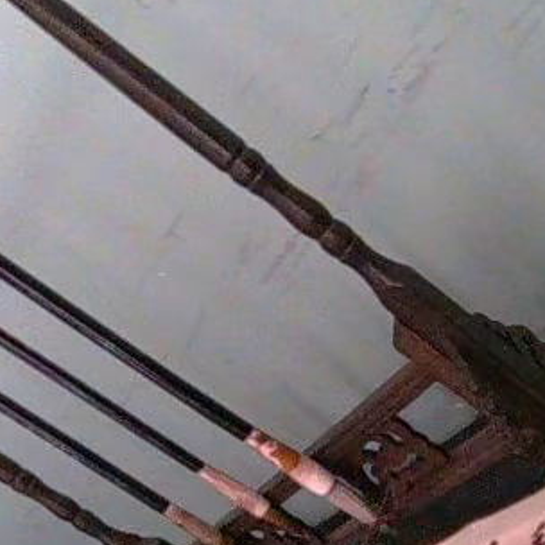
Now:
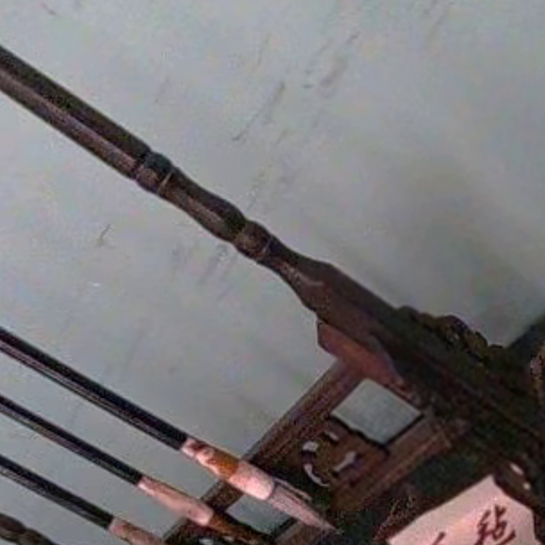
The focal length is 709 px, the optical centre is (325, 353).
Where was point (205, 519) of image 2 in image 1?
[261, 510]
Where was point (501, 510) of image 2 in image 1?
out of view
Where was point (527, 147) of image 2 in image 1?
out of view
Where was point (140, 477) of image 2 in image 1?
[202, 466]
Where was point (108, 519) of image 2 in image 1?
[164, 504]
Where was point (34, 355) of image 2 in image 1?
[112, 339]
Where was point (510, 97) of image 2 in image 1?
out of view
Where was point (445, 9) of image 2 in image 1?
[535, 22]
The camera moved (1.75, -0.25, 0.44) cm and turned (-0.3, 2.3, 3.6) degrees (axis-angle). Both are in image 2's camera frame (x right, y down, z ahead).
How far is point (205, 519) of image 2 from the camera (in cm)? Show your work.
Match in image 1: (261, 510)
Lens distortion: small
Corrected for the turn = (261, 510) rotated by (0.3, -2.3, -3.6) degrees = (242, 511)
Shift in x = 242 - 205 = 37 px
Pixels from centre = 242 - 325 = -83 px
Depth = (focal length * move right - pixels from centre * move ahead) / shift = (709 * 1.75 - (-83) * 0.44) / 37 = (1240.75 - (-36.52)) / 37 = 1277.27 / 37 = 34.5 cm
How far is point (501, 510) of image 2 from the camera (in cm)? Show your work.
Match in image 1: out of view, so can't triangulate
Depth by eye ~ 31.8 cm
